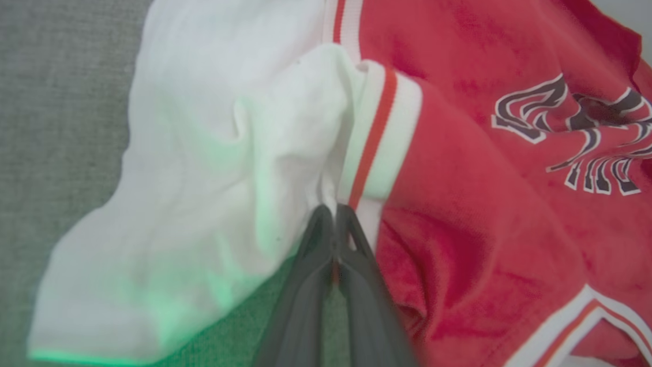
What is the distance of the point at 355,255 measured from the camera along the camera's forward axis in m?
0.079

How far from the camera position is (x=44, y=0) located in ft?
0.272

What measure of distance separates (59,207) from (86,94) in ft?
0.106

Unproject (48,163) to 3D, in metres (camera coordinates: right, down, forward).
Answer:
(-0.073, -0.005, 0.074)

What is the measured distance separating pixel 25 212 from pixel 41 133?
0.022 meters

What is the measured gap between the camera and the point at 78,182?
0.075 meters

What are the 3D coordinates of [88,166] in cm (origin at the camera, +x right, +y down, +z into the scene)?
(-6.4, -0.5, 7.7)

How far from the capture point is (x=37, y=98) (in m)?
0.077

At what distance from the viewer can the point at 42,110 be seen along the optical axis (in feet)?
0.251

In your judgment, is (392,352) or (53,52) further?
(53,52)

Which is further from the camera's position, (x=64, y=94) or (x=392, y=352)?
(x=64, y=94)

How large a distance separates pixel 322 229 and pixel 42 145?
0.079m

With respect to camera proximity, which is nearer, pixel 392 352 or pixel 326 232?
pixel 392 352

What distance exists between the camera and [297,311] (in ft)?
0.212

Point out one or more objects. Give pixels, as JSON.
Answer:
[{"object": "striped cuff", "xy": [377, 140]}]

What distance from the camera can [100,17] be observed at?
8.6 cm

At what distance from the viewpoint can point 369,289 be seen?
0.069 metres
